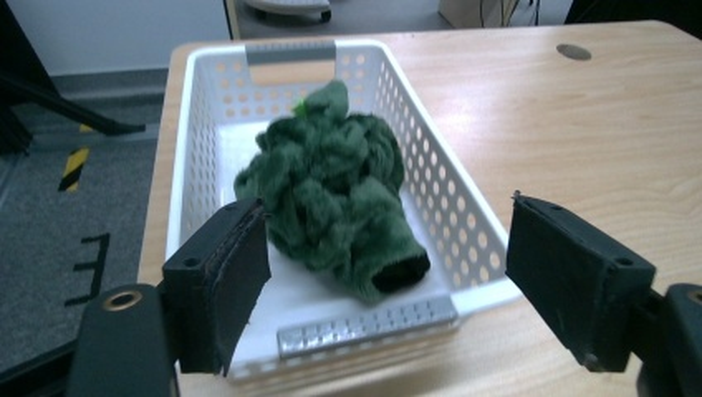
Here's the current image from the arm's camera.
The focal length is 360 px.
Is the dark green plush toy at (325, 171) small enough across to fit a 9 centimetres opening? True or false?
False
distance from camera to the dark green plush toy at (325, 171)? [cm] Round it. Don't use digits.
Twenty-one centimetres
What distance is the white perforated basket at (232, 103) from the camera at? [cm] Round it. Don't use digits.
Thirty-four centimetres
